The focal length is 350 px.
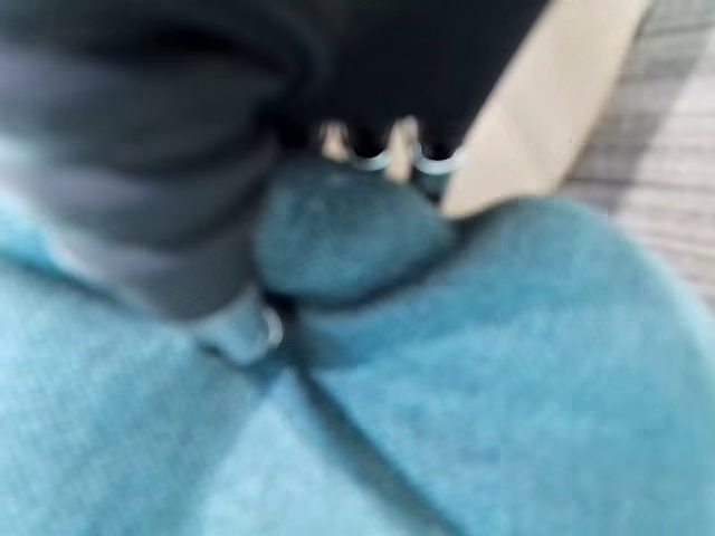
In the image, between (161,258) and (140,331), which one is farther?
(140,331)

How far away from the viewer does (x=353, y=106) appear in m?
0.071

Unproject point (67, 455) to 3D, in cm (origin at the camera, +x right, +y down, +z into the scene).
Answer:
(-6.0, 3.7, 7.7)

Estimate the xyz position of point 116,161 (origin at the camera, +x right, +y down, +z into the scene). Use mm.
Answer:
(-30, -17, 48)

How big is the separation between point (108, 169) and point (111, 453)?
0.064 metres

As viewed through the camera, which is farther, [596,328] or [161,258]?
[596,328]

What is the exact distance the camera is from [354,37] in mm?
56

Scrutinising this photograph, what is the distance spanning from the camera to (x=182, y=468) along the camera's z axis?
3.30 inches

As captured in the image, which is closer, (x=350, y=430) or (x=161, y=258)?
(x=161, y=258)

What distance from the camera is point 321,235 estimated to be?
7.4 centimetres

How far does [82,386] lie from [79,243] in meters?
0.040

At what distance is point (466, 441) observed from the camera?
8.4cm

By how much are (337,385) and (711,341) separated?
0.094 m

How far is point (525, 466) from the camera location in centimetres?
8.3

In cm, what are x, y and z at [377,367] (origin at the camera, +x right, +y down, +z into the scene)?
(0.9, 2.0, 8.6)

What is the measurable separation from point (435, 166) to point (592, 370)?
68 mm

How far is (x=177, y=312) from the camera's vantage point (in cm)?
7.2

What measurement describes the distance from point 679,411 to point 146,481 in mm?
126

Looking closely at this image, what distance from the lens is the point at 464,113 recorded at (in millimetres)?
79

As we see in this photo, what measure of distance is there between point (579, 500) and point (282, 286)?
3.27 inches

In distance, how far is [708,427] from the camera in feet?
0.274
